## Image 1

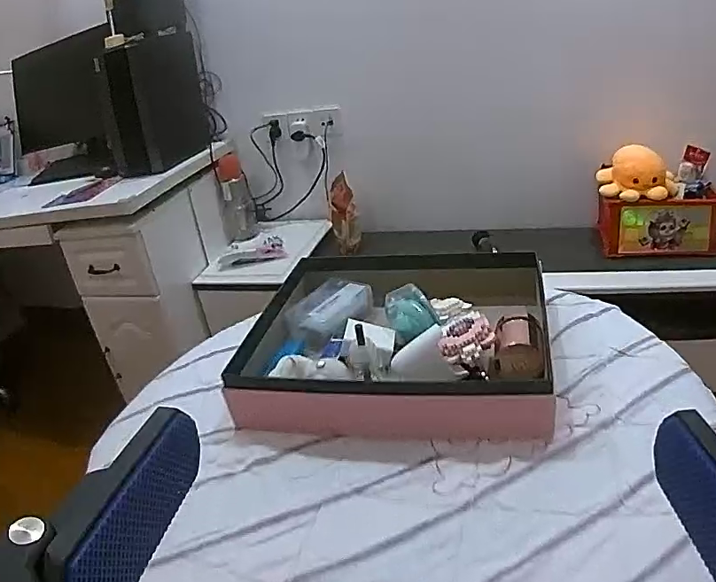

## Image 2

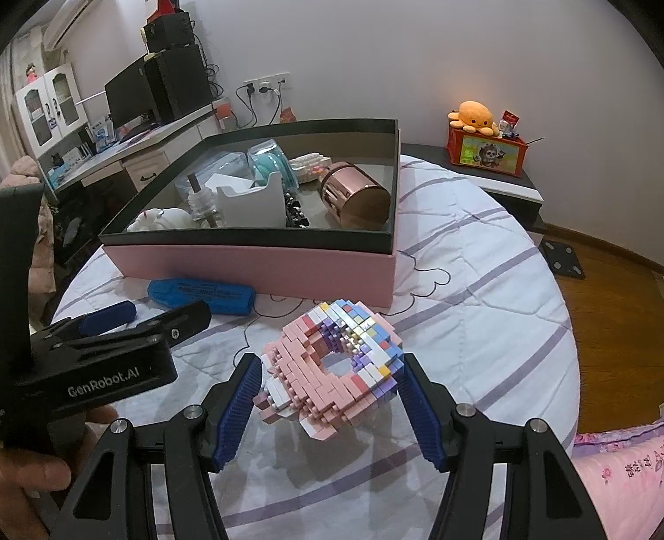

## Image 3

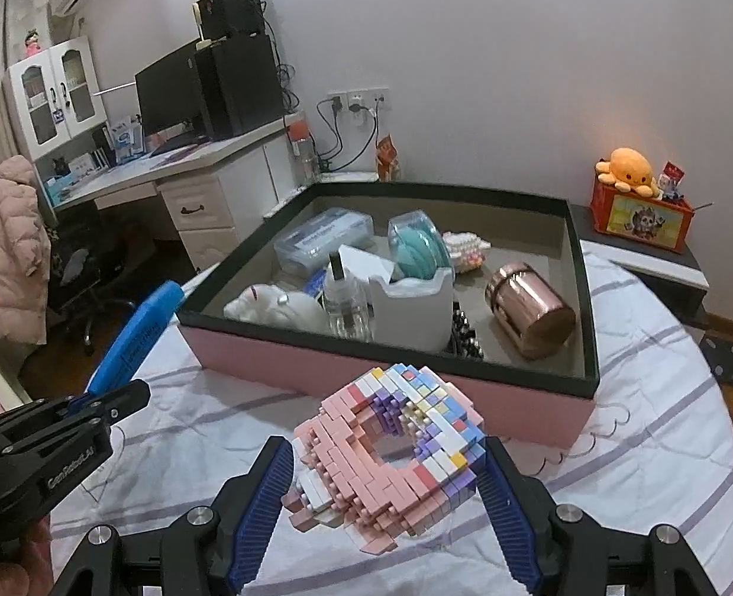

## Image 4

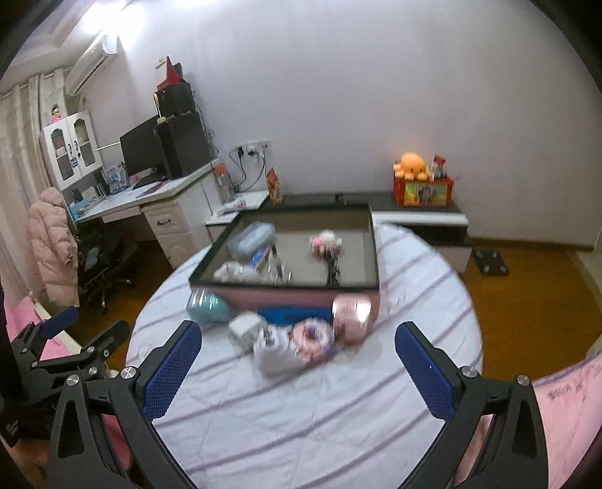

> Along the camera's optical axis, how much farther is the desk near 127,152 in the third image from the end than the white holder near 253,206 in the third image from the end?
about 66.2 centimeters
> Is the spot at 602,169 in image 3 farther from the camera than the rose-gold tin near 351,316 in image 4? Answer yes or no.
yes
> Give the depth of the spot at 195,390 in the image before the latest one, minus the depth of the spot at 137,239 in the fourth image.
-191.1 centimeters
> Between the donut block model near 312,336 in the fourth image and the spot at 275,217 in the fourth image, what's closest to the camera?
the donut block model near 312,336 in the fourth image
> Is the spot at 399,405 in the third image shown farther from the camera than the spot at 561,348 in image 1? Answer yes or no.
no
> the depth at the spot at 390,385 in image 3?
about 10.9 centimeters
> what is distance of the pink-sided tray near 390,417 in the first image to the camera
about 43.6 centimeters
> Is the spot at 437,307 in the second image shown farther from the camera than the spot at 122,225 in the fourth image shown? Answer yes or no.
no
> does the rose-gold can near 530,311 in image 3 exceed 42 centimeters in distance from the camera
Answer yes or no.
no
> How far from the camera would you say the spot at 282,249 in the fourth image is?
about 44.9 centimeters
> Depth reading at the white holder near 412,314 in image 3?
about 22.8 centimeters
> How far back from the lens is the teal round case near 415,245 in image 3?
about 28.5 centimeters
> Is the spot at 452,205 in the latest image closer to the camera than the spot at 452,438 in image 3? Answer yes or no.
no
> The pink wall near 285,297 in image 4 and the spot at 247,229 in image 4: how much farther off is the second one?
about 16.9 centimeters
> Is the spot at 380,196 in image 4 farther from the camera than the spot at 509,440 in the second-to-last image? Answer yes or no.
yes
